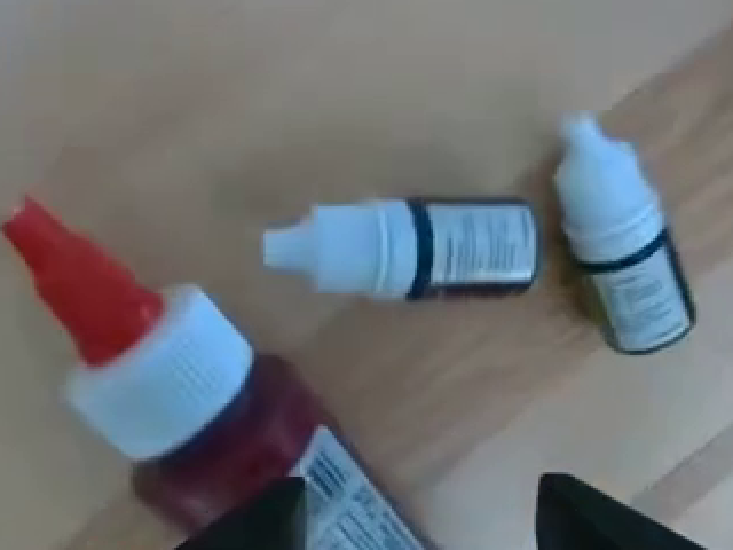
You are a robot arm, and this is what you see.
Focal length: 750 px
Query: How far do the fingertips need to slide left or right to match up with the red bottle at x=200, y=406? Give it in millimetres.
Result: left by 35 mm
Query: How far should I advance the hand so its fingertips are level with the red bottle? Give it in millimetres.
Result: roughly 11 mm
Query: how far left-right is the white cap at x=154, y=397 relative to the hand
Give it in millimetres.
Result: left by 41 mm
Query: image from the wrist: is it up or down to get on the white cap at x=154, y=397
Result: up
Query: In the hand cam, gripper up or down to aim squarely at the red bottle?
Result: up
